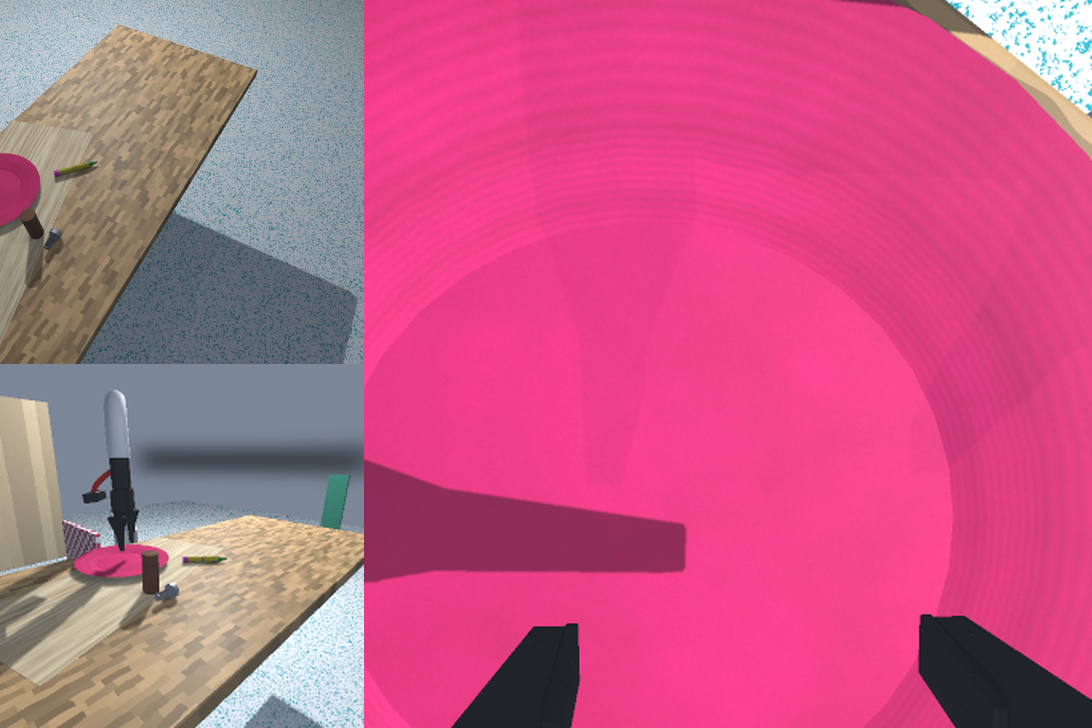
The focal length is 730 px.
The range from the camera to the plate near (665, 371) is 0.161 m.
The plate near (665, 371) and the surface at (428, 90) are 0.074 m apart.
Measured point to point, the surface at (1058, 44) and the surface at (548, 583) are 0.940 m apart.
